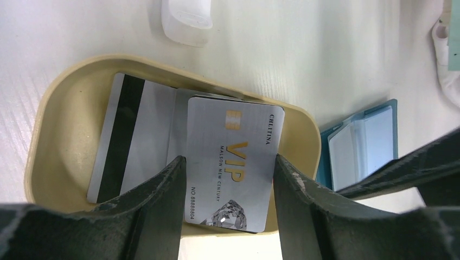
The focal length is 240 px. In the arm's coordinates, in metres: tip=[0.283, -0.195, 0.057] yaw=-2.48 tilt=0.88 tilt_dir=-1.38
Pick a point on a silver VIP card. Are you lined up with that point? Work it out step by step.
Silver VIP card: at (233, 157)
Spot straight below the gripper: (230, 160)
Offset right in the image ≈ -0.003 m
Offset up in the image ≈ 0.004 m
Image right, in the arm's axes = (cos(yaw), sin(yaw)) = (cos(-2.48), sin(-2.48)) = (-0.789, -0.614)
Image up, in the arm's axes = (-sin(yaw), cos(yaw)) = (0.614, -0.789)
Move = offset right · image right + offset up · image up = -0.003 · (-0.789, -0.614) + 0.004 · (0.614, -0.789) = (0.005, -0.001) m
Target = tip + move = (0.283, -0.195) + (0.005, -0.001) = (0.288, -0.196) m
Distance to move = √(0.005² + (-0.001)²) = 0.005 m
Lined up (within 0.02 m)? 0.005 < 0.02, so yes
